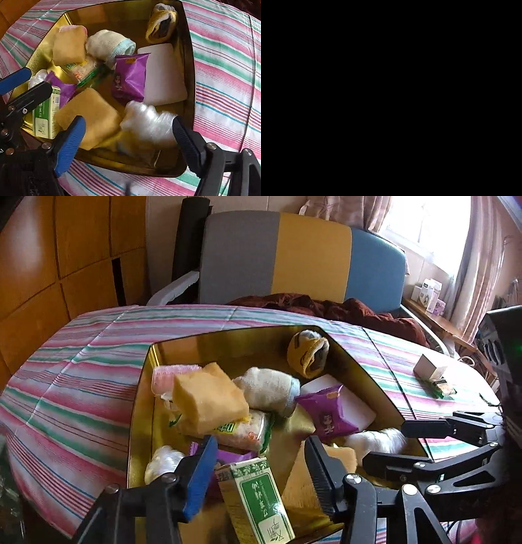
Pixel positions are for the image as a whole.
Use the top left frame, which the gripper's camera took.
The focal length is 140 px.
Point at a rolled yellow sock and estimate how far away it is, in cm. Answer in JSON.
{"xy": [161, 24], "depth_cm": 21.5}
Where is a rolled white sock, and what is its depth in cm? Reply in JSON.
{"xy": [109, 45], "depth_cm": 20.9}
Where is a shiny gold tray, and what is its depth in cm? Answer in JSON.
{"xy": [188, 65], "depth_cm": 16.4}
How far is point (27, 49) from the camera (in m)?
0.345
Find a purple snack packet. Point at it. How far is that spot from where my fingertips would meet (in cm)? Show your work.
Where the fingertips would meet: pixel (130, 116), depth ≈ 12.9 cm
Purple snack packet: pixel (129, 77), depth ≈ 16.5 cm
Ahead = object depth − fingertip depth = 16.5 − 12.9 = 3.6 cm
Right of the fingertips ≈ 0.0 cm
Down from the fingertips ≈ -3.8 cm
Distance = √(ahead² + right² + down²) = √(3.6² + 0.0² + (-3.8)²) = 5.2 cm
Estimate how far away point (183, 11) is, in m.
0.203
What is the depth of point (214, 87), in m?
0.183
